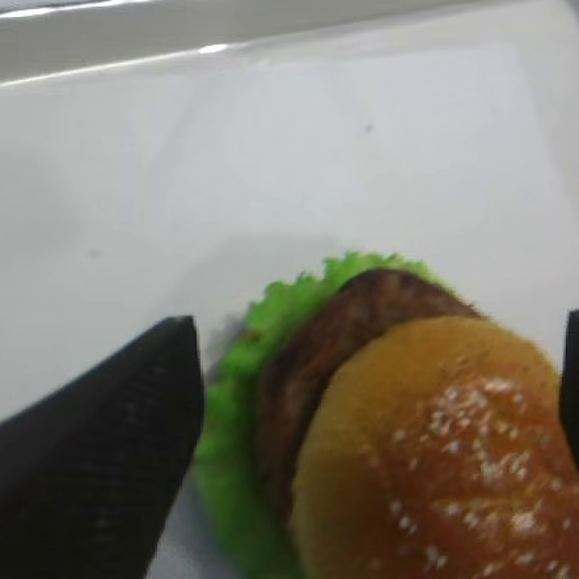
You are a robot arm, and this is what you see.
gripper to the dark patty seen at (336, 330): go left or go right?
left
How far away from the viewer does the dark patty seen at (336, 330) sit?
around 17.9 cm
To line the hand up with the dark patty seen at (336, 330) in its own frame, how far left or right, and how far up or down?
left 1.2 cm, down 2.0 cm
